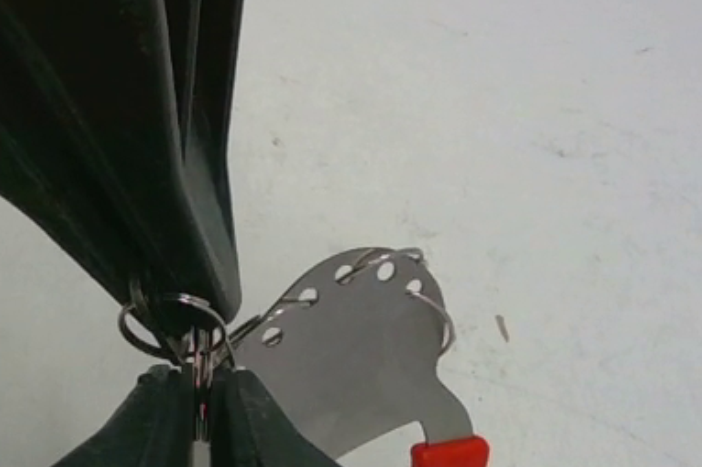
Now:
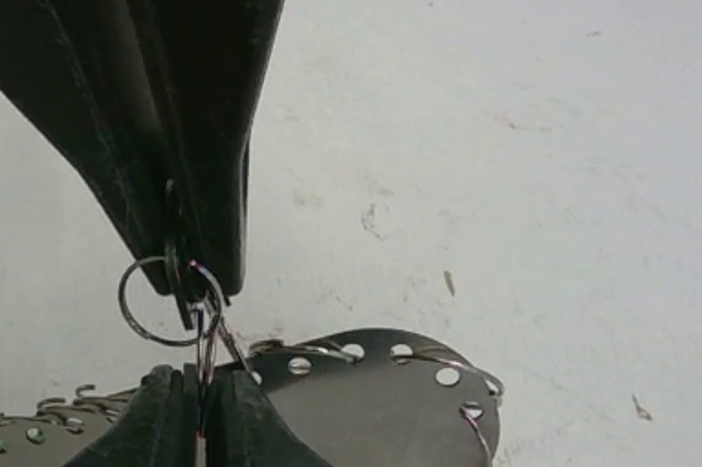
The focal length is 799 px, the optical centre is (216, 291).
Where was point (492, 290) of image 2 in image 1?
[550, 332]
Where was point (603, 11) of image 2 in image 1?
[652, 26]
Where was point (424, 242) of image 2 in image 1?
[472, 285]
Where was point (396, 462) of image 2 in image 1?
out of view
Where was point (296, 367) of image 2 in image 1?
moved
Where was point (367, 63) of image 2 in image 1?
[401, 100]
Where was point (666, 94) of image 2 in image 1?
out of view
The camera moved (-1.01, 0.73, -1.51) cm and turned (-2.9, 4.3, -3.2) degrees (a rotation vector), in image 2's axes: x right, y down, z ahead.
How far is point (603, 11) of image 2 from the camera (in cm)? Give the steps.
Match in image 1: (652, 26)
Lens distortion: small
Without the rotation = (652, 26) rotated by (2.9, -4.3, 3.2) degrees = (598, 14)
Parallax in x = 598 - 603 = -5 px, too small to triangulate
Depth by eye ≈ 50.4 cm
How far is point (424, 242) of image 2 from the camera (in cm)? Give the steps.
Match in image 1: (472, 285)
Lens distortion: small
Without the rotation = (472, 285) rotated by (2.9, -4.3, 3.2) degrees = (409, 257)
Parallax in x = 409 - 424 = -15 px
Pixels from centre = 409 - 216 = 193 px
Depth = (focal length · move right - pixels from centre · move ahead) / parallax = (799 · (-1.01) - 193 · (-1.51)) / (-15) = (-806.99 - (-291.43)) / (-15) = -515.56 / (-15) = 34.4 cm
